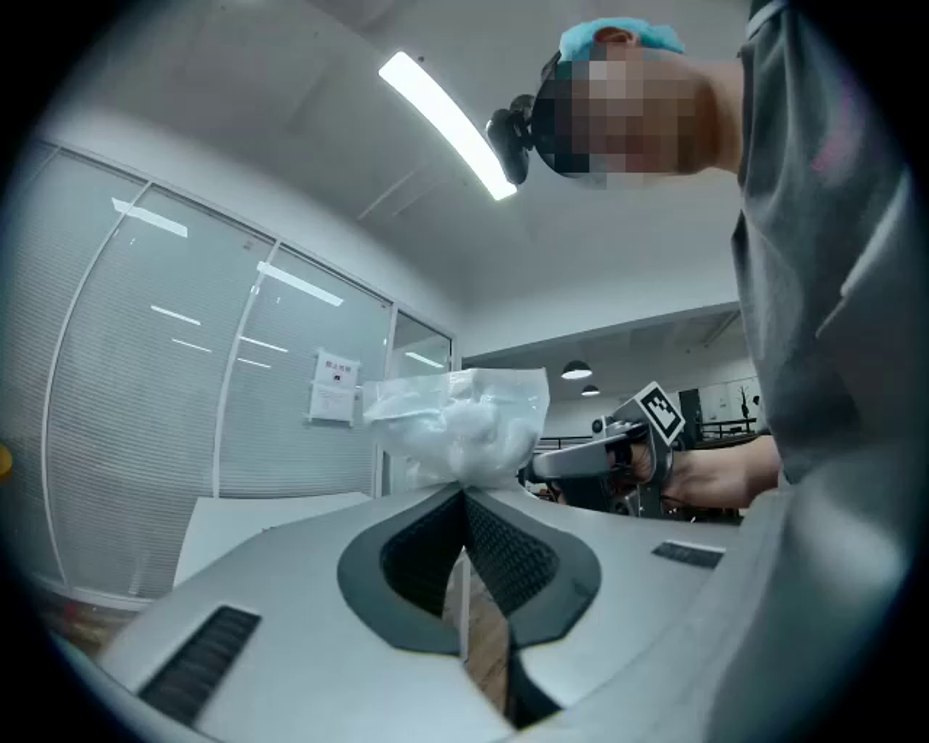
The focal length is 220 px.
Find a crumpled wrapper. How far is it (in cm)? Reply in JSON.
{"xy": [460, 423], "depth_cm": 10.6}
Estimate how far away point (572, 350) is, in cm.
379.6
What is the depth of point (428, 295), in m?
2.40
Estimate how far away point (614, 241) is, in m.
1.95
